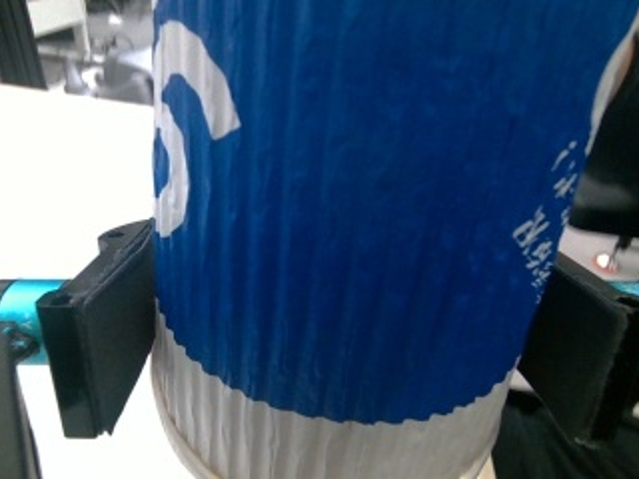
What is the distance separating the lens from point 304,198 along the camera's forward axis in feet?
0.175

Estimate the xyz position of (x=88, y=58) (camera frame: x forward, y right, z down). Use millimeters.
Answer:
(2295, -1284, -1007)

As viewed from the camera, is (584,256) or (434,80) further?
(584,256)

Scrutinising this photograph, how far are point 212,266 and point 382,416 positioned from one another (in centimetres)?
3.4

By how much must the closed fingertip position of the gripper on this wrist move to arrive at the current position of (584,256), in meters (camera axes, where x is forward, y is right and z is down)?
(1.429, 0.892, 0.050)

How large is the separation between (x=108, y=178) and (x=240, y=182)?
1.244ft

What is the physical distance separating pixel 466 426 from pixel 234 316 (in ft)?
0.139

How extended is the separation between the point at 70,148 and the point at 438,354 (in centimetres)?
45.7

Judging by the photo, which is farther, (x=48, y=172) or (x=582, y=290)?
(x=48, y=172)

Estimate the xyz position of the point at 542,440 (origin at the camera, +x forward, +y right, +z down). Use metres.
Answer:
(0.350, 0.172, 0.156)

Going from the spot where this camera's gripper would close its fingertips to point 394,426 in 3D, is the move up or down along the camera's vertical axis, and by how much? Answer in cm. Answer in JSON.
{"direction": "down", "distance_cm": 2.1}

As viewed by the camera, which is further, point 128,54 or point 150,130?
point 128,54

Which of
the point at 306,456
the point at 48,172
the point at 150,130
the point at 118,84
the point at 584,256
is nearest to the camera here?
the point at 306,456

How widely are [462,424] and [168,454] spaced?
0.179 metres

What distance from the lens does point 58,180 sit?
370 millimetres

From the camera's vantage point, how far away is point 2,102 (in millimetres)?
485

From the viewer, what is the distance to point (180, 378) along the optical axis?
2.85 inches

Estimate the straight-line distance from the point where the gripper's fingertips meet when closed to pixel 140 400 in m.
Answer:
0.164

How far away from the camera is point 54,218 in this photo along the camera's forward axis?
328 mm

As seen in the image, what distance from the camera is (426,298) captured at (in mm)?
59

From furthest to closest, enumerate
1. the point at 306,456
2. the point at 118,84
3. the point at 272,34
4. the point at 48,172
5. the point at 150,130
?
the point at 118,84, the point at 150,130, the point at 48,172, the point at 306,456, the point at 272,34

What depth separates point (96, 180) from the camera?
1.240ft

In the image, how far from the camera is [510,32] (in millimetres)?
47

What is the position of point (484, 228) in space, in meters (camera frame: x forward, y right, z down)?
(0.057, 0.021, -0.001)

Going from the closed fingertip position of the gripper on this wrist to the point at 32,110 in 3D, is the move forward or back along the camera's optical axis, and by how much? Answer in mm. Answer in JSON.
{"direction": "forward", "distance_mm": 364}

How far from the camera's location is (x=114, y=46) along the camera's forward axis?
263.5cm

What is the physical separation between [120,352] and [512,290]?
6.4cm
